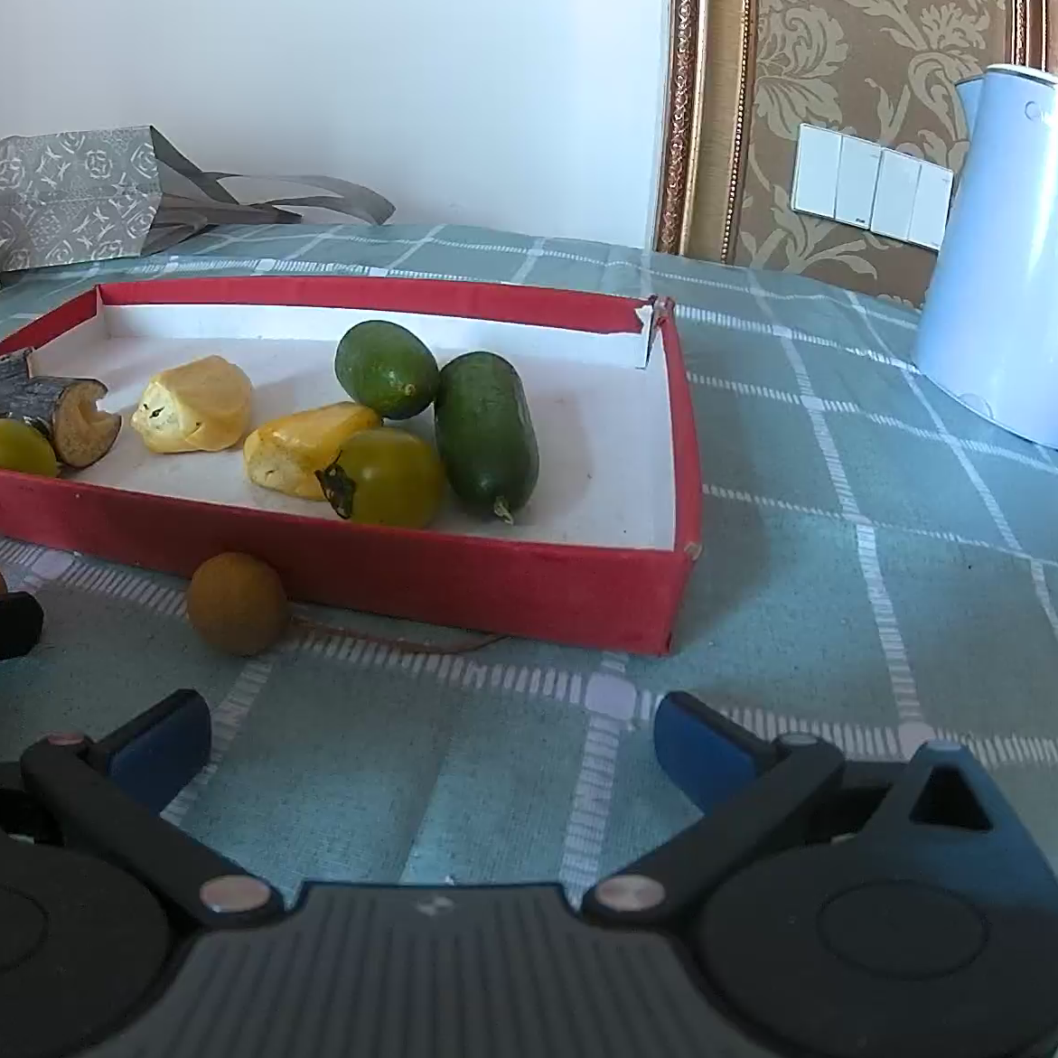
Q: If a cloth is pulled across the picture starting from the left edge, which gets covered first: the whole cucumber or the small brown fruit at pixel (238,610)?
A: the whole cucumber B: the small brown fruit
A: B
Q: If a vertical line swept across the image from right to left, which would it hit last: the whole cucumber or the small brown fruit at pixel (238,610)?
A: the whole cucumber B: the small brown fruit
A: B
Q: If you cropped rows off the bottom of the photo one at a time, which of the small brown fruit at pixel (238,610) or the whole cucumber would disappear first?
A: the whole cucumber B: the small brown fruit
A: B
